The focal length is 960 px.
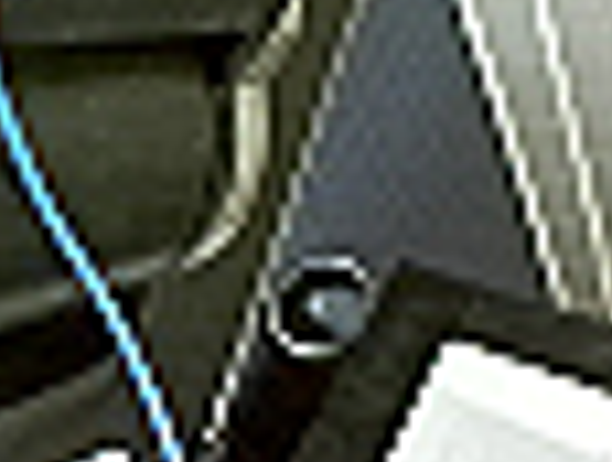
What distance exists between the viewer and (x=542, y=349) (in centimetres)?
106.4

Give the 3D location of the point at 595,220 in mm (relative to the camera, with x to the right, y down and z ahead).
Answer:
(506, -20, 1863)

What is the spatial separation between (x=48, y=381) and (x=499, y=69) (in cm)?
127.5

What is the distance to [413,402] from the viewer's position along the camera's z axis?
1.102 meters

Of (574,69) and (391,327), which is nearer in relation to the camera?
(391,327)

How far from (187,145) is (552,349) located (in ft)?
2.668

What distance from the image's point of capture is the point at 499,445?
41.24 inches

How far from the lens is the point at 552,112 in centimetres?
160.1

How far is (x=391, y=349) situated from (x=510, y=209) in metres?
0.783

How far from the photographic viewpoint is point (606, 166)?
1679 mm

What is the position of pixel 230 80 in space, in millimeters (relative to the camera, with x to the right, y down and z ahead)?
(-25, -49, 315)

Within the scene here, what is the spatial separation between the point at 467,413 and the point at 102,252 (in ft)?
2.721

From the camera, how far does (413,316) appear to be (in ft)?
3.818

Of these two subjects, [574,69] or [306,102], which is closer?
[306,102]

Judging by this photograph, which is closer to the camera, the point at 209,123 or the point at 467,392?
the point at 209,123

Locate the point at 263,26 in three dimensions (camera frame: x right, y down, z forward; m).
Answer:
(-0.014, -0.064, 0.303)

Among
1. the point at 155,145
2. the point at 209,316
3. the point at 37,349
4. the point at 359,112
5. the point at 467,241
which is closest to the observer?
the point at 155,145

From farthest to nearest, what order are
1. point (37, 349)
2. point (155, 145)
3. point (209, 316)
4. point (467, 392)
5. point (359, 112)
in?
point (359, 112)
point (467, 392)
point (209, 316)
point (37, 349)
point (155, 145)

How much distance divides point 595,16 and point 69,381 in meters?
1.130

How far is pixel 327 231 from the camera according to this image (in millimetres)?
1364

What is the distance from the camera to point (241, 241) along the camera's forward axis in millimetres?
510

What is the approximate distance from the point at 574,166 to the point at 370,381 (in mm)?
735

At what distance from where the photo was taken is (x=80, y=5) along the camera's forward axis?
23.0 centimetres
